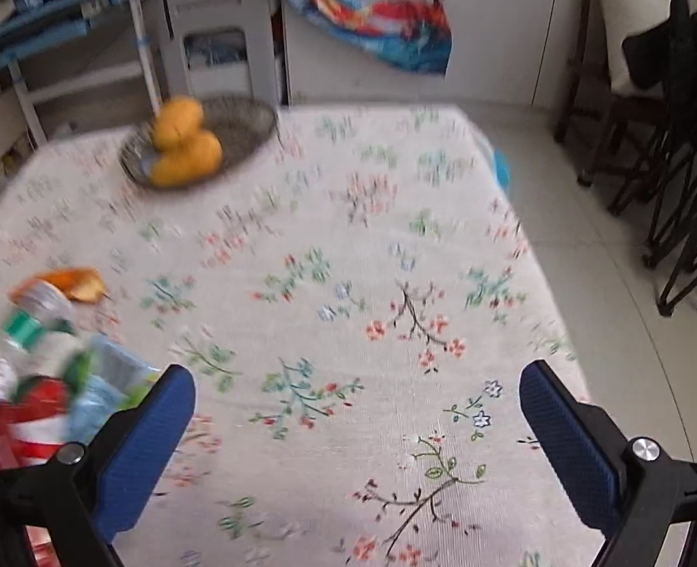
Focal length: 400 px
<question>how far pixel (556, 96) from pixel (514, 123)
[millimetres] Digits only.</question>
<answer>180</answer>
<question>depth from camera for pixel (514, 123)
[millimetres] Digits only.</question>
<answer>1202</answer>
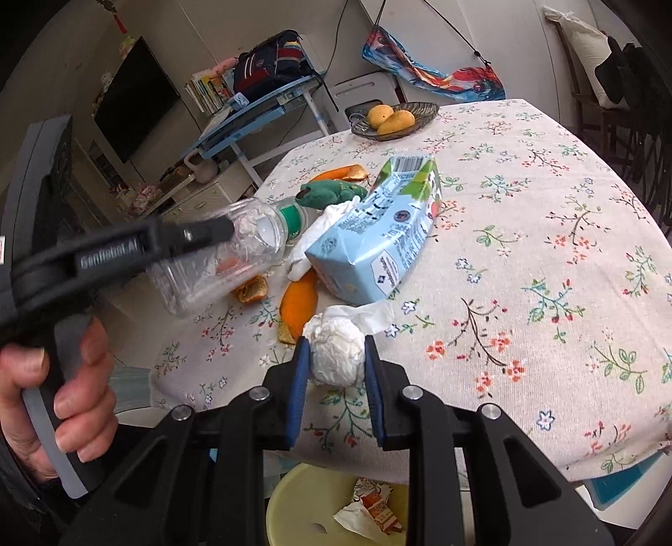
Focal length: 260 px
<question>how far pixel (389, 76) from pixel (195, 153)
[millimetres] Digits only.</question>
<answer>1229</answer>
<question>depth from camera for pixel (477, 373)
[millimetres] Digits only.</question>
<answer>107</answer>
